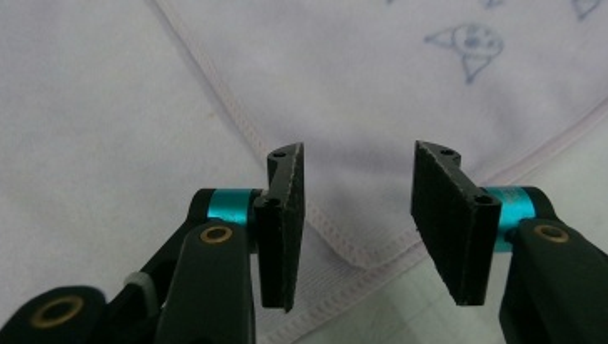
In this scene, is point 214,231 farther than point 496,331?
No

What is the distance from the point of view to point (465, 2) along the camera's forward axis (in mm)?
161

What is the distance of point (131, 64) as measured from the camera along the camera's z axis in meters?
0.17

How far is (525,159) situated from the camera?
12.6 centimetres

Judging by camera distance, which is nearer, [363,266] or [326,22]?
[363,266]

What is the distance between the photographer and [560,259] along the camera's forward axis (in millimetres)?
59

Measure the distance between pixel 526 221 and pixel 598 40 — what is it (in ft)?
0.41

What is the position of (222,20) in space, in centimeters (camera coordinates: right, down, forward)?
(-4.0, -7.4, 17.7)

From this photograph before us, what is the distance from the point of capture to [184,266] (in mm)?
62

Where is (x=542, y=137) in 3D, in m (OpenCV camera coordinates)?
(0.088, -0.013, 0.128)

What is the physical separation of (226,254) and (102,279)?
0.299 feet

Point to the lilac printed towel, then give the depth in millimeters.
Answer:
[403,52], 154 millimeters

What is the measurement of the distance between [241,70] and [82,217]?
0.285 ft

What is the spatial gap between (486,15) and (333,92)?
0.259 feet

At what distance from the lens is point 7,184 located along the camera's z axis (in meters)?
0.15

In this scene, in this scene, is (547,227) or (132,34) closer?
(547,227)

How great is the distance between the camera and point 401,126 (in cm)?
14.0

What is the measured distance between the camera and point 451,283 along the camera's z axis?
0.08 meters
